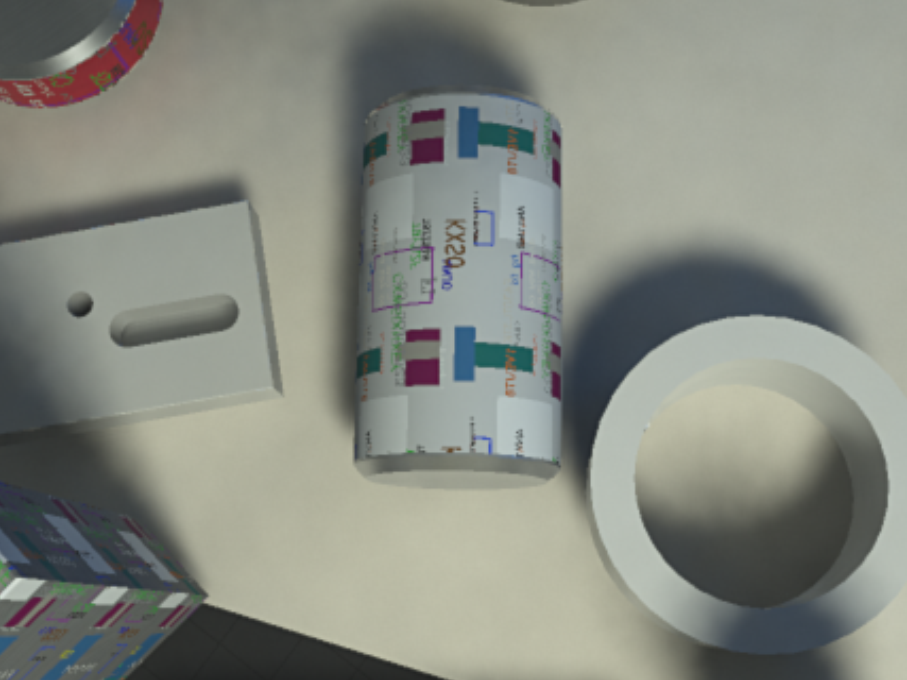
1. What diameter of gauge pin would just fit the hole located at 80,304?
1cm.
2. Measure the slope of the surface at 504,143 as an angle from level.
27 deg.
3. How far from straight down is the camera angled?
12 deg.
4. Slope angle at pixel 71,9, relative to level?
0 deg.
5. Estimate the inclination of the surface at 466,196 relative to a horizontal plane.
6 deg.
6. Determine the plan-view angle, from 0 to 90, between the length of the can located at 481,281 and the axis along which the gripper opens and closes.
89 deg.
